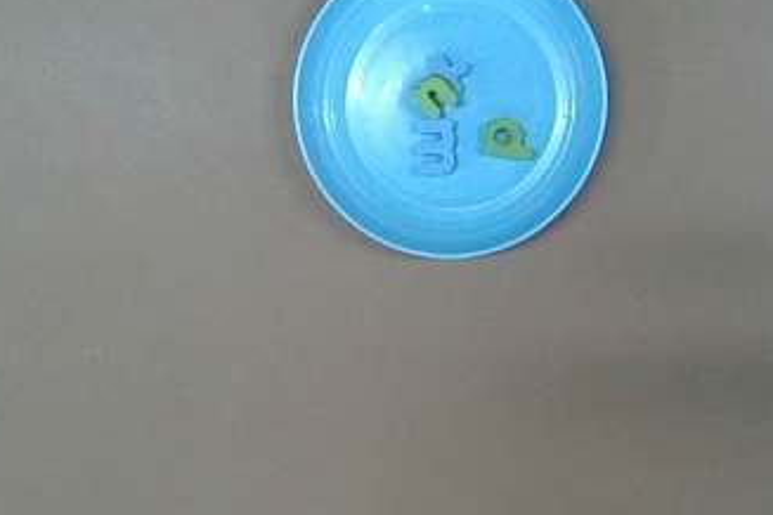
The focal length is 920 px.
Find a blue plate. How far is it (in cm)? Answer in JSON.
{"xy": [450, 74], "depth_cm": 59.6}
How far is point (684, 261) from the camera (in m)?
0.613
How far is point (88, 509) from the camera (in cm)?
64.8
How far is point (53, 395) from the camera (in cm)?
63.7
